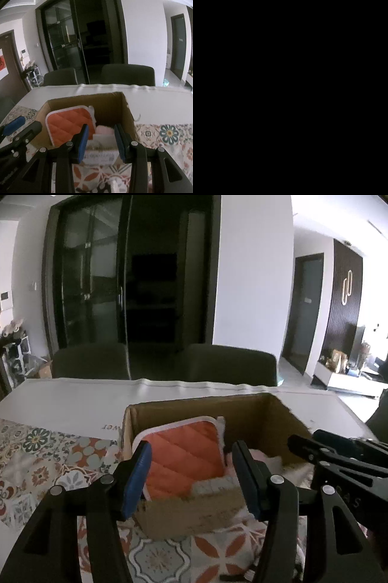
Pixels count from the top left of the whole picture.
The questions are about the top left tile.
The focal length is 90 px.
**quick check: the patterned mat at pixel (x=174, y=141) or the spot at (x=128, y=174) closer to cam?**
the spot at (x=128, y=174)

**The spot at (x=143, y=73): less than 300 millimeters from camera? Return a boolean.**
false

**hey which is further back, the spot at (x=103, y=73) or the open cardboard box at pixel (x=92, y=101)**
the spot at (x=103, y=73)

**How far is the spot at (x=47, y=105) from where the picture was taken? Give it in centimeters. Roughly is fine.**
26 centimeters

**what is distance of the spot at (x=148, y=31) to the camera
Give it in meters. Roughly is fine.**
0.85 meters

